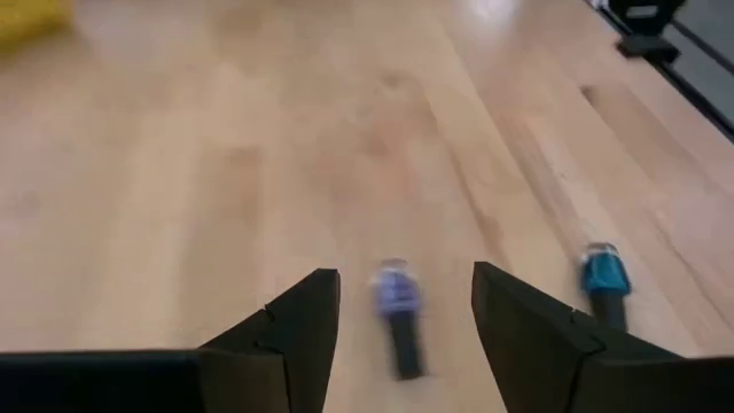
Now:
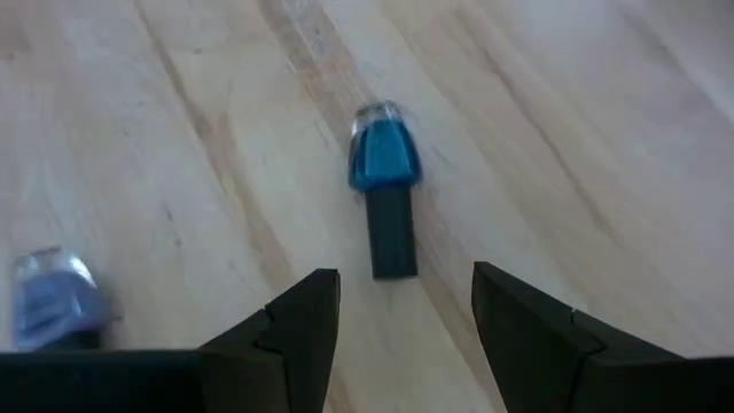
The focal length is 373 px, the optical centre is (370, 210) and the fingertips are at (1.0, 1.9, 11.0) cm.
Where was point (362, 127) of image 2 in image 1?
[589, 255]
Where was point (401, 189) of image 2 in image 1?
[618, 295]
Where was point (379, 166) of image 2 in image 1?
[604, 278]
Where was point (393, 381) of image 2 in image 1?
out of view
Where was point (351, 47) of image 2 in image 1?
[576, 208]
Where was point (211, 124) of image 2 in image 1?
[488, 224]
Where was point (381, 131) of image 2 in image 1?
[604, 259]
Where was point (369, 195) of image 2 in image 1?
[595, 294]
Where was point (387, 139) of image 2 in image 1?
[608, 264]
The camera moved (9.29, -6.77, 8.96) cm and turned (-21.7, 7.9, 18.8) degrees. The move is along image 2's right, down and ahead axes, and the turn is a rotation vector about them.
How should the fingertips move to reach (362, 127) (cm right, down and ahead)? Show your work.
In image 1: (589, 255)
Lens distortion: small
With the camera's turn undone = (589, 255) rotated by (21.7, -7.9, -18.8) degrees = (515, 50)
Disparity in x = 515 − 362 = 153 px
Pixels from centre = 515 − 370 = 145 px
Depth = (focal length × move right − pixels from centre × move ahead) / disparity = (373 × 9.29 − 145 × 8.96) / 153 = (3465.17 − 1299.2) / 153 = 2165.97 / 153 = 14.2 cm
Right of the camera = (x − centre x) × depth / focal length = (362 − 370) × 14.2 / 373 = -0.3 cm
Down from the camera = (y − centre y) × depth / focal length = (127 − 210) × 14.2 / 373 = -3.2 cm
From the fingertips = (right, down, depth) − fingertips = (-0.3, -3.2, 14.2) − (1.0, 1.9, 11.0) = (-1.3, -5.1, 3.2) cm
Would closing now pinch that exact spot? no
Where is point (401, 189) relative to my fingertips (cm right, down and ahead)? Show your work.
In image 1: (618, 295)
Lens distortion: small
With the camera's turn undone = (618, 295) rotated by (21.7, -7.9, -18.8) degrees = (546, 81)
Disparity in x = 546 − 401 = 145 px
Pixels from centre = 546 − 370 = 176 px
Depth = (focal length × move right − pixels from centre × move ahead) / disparity = (373 × 9.29 − 176 × 8.96) / 145 = (3465.17 − 1576.96) / 145 = 1888.21 / 145 = 13.0 cm
Right of the camera = (x − centre x) × depth / focal length = (401 − 370) × 13.0 / 373 = 1.1 cm
Down from the camera = (y − centre y) × depth / focal length = (189 − 210) × 13.0 / 373 = -0.7 cm
From the fingertips = (right, down, depth) − fingertips = (1.1, -0.7, 13.0) − (1.0, 1.9, 11.0) = (0.1, -2.6, 2.0) cm
Would closing now pinch that exact spot? no
